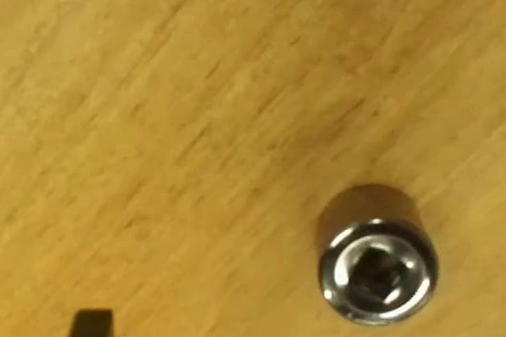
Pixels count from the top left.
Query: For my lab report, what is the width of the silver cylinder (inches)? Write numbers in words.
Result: One inch
